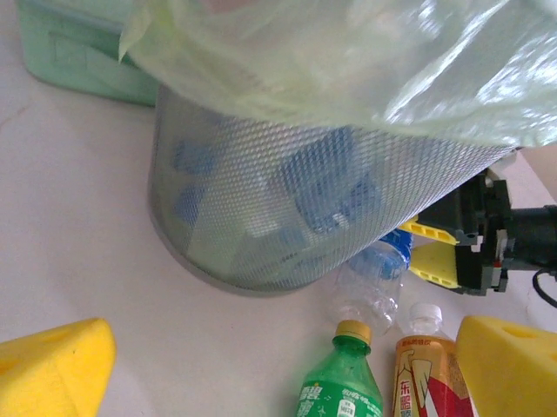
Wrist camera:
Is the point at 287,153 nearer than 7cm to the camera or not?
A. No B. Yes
A
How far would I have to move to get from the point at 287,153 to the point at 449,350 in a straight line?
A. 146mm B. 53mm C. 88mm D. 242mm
D
